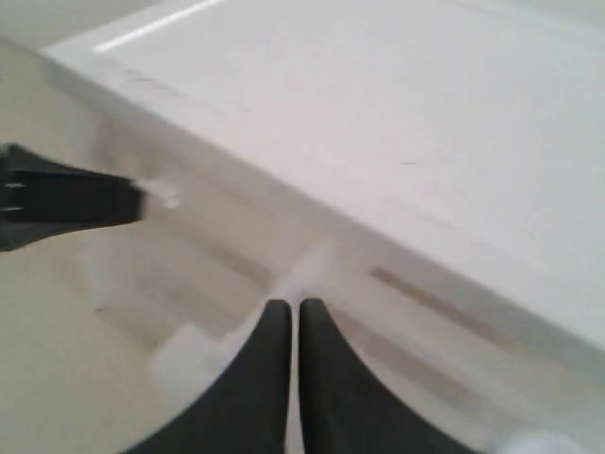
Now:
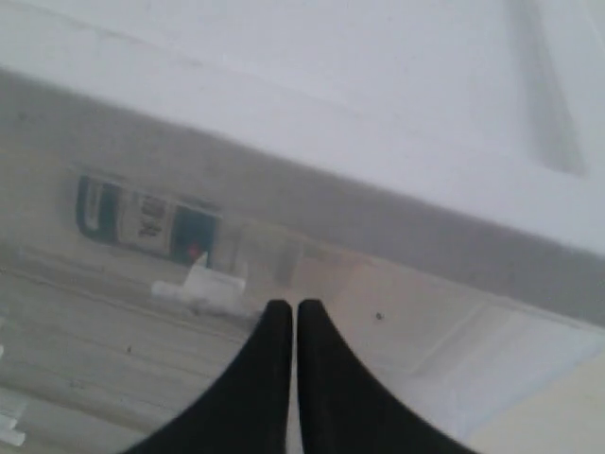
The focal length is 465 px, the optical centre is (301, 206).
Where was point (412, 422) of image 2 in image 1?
on the gripper
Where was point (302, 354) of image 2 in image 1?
on the gripper
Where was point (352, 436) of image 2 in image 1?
on the gripper
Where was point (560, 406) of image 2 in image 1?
out of view
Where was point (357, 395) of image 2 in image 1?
on the gripper
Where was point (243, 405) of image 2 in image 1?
on the gripper
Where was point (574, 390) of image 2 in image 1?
out of view
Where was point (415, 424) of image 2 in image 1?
on the gripper
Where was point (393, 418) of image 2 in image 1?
on the gripper
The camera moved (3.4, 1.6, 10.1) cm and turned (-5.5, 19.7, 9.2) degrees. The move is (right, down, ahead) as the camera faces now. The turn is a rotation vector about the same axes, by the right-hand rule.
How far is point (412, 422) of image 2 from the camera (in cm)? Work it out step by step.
Same point in image 1: it moves with the camera, so can't triangulate
Depth by eye ≈ 6.7 cm
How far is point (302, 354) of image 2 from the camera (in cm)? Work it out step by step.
Same point in image 1: it moves with the camera, so can't triangulate
Depth by eye ≈ 9.3 cm
